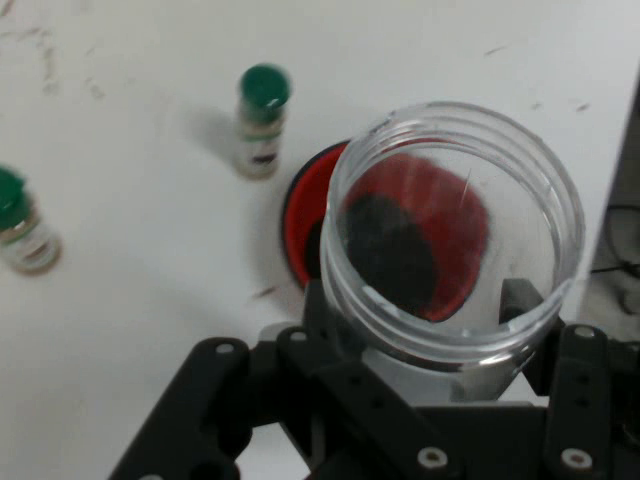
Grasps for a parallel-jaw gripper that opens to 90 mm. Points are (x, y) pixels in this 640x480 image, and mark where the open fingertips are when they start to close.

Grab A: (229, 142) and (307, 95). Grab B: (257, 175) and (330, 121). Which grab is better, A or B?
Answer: A

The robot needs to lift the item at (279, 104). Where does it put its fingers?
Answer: [[223, 107], [301, 115]]

